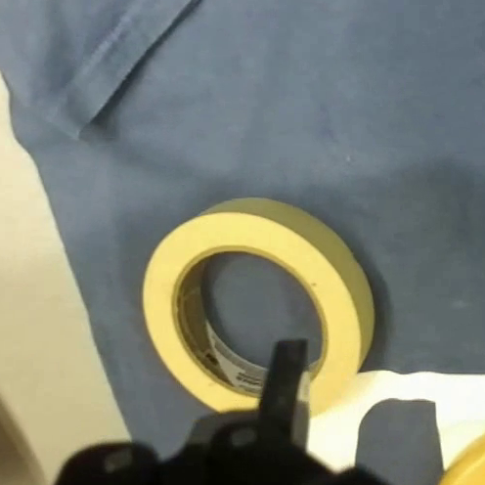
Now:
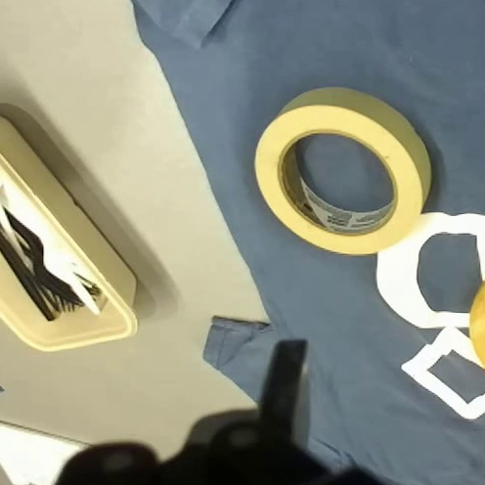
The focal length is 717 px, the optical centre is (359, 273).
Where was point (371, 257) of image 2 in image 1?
hidden
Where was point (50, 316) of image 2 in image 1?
out of view
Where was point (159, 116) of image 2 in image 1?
[35, 240]
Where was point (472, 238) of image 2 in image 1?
[430, 406]
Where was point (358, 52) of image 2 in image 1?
[281, 150]
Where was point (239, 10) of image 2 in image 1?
[135, 97]
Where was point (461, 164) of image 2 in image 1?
[413, 302]
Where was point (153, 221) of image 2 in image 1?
[19, 382]
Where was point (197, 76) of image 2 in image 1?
[81, 185]
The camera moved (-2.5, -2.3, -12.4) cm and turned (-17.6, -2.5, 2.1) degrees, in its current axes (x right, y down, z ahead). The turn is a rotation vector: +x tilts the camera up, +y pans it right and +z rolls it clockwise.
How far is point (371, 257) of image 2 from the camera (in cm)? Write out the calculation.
Match in image 1: hidden, so can't triangulate
Estimated depth ~ 52.8 cm
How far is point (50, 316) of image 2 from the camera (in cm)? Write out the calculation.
Match in image 1: out of view, so can't triangulate
Estimated depth ~ 67.1 cm
